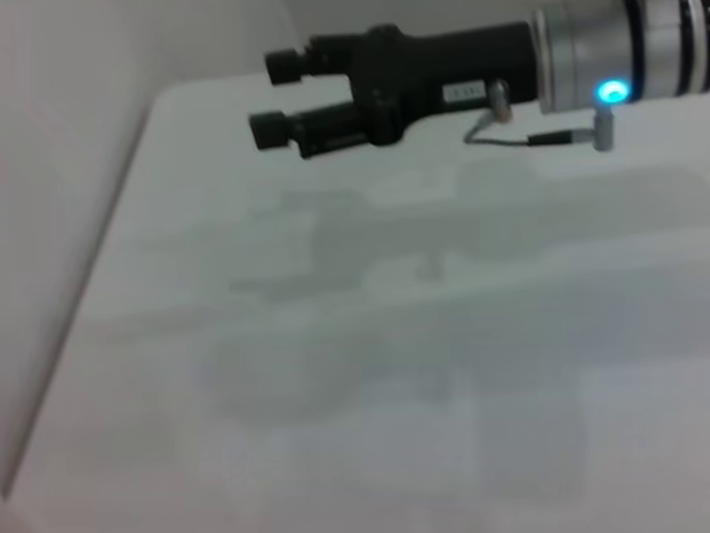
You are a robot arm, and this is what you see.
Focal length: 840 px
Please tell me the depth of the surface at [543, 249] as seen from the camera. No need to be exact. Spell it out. fifty-seven centimetres
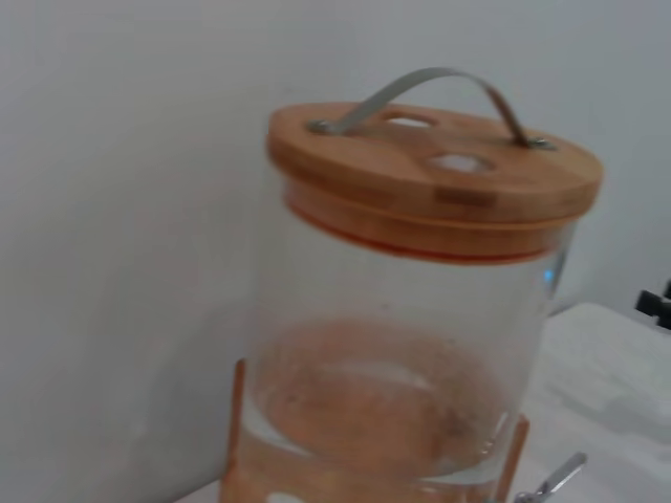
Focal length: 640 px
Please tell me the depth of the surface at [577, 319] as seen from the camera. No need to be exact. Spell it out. eighty centimetres
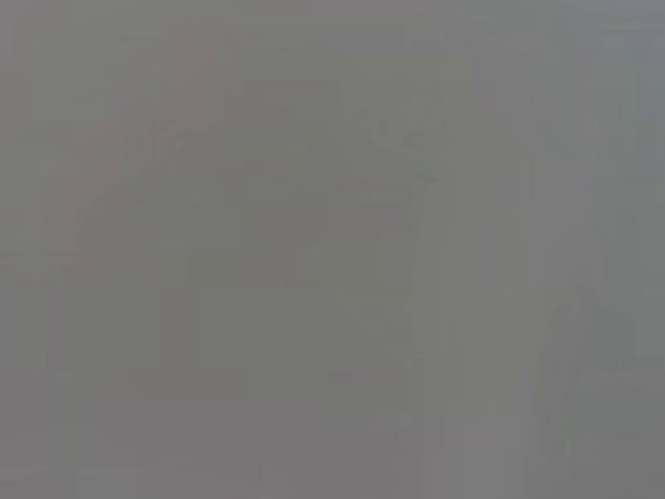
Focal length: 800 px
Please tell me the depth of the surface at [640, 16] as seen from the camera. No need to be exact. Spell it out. thirty-four centimetres
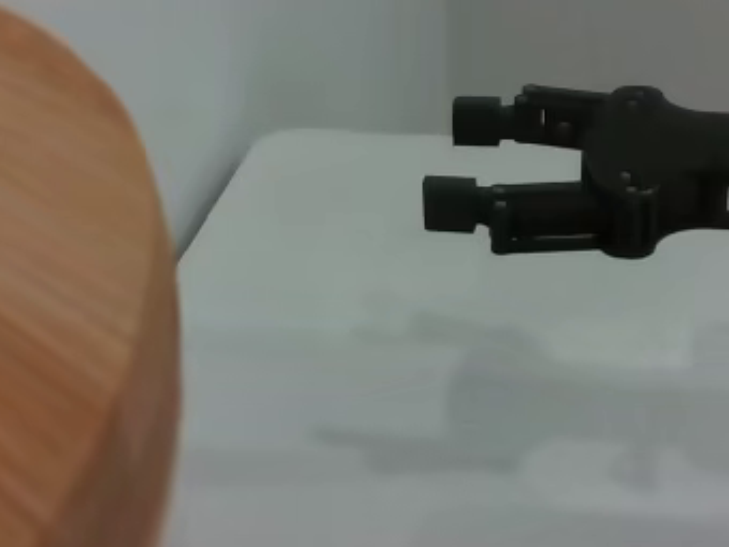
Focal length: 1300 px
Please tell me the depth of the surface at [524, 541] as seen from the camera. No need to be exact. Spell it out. fifty-four centimetres
